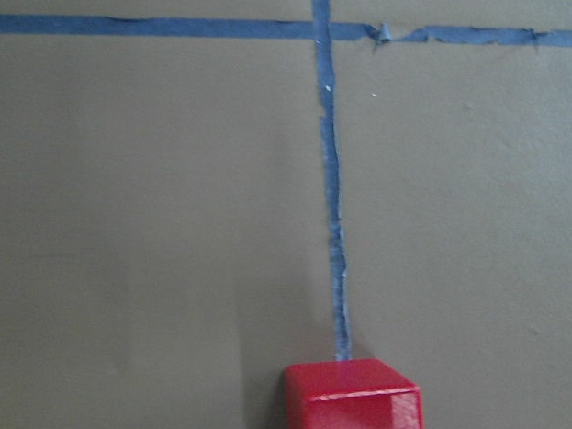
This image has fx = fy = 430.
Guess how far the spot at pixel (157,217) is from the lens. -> 21.3 centimetres
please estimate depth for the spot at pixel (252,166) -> 22.1 centimetres
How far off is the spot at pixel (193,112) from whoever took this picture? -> 22.0 centimetres
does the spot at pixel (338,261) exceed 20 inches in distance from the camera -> Nope
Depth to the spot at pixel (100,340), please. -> 20.4 centimetres
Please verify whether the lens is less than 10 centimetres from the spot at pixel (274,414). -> Nope
